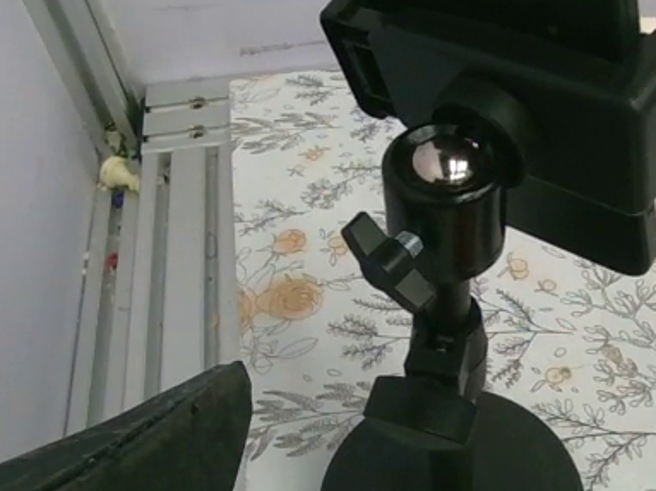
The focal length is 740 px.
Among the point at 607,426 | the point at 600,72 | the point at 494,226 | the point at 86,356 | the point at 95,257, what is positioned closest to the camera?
the point at 600,72

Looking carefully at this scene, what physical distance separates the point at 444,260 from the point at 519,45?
0.049m

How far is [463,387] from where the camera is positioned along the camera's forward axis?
194 mm

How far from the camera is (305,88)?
0.504 metres

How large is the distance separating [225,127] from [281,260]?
0.132 meters

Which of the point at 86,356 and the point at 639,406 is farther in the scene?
the point at 86,356

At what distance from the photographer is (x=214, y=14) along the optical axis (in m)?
0.508

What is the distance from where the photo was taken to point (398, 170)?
0.157m

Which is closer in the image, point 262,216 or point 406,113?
point 406,113

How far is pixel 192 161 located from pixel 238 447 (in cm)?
36.8

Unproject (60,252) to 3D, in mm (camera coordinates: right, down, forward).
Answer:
(-148, 5, 450)

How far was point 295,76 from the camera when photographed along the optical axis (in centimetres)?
51.4

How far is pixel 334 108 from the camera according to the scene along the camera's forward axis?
49.0 centimetres

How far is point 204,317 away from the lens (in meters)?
0.412

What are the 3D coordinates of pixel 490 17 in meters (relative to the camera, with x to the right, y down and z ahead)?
(0.035, -0.049, 0.158)

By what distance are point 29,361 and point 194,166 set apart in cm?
16.2

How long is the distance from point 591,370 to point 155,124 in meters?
0.334

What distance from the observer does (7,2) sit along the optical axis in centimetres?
43.8

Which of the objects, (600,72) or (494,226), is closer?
(600,72)

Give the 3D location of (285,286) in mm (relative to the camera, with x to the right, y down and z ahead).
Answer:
(-21, 22, 400)

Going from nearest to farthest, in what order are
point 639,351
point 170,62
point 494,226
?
point 494,226 < point 639,351 < point 170,62

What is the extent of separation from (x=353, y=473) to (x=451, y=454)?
0.208 feet

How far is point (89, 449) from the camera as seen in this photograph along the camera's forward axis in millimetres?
100
